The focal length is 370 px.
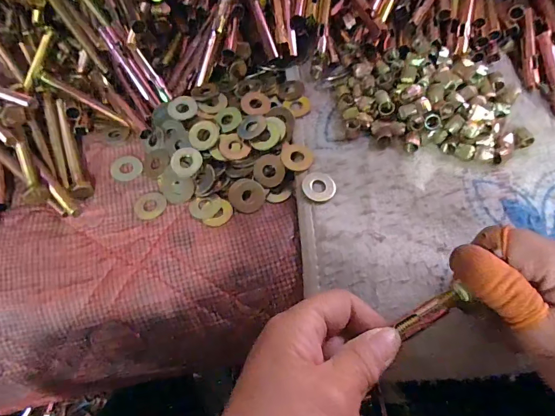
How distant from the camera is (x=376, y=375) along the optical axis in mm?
177

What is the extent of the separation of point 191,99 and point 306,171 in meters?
0.122

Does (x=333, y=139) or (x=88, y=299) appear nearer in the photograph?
(x=88, y=299)

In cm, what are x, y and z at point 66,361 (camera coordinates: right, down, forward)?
(-15.2, 11.0, 26.4)

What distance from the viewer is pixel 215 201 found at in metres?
0.282

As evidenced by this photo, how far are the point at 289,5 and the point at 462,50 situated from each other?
15.6 centimetres

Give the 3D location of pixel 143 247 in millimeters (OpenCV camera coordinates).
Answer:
(-96, 29, 264)

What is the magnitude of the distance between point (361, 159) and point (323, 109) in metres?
0.060

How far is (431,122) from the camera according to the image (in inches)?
11.15

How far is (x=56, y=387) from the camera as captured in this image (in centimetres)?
28.6

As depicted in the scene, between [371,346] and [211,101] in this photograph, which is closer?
[371,346]

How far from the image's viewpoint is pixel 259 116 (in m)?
0.297

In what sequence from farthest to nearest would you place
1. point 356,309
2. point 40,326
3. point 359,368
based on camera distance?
point 40,326 > point 356,309 > point 359,368

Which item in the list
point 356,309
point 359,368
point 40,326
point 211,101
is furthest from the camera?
point 211,101

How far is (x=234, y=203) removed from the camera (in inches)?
10.98

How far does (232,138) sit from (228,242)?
0.085 metres

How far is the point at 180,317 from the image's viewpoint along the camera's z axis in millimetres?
253

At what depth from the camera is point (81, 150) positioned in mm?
306

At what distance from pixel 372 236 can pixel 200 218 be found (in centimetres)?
12.6

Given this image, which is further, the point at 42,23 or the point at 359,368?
the point at 42,23

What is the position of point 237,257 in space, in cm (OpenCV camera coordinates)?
(-2.8, 3.4, 25.6)

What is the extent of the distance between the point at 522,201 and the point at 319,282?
0.518 ft

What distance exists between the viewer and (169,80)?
1.095 feet
